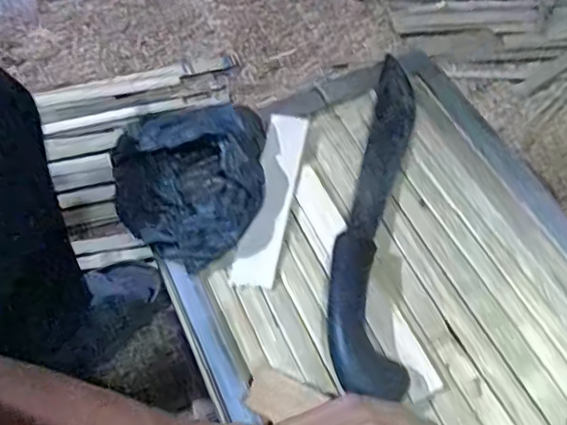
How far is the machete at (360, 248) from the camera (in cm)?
54.6
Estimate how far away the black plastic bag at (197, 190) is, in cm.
54.7
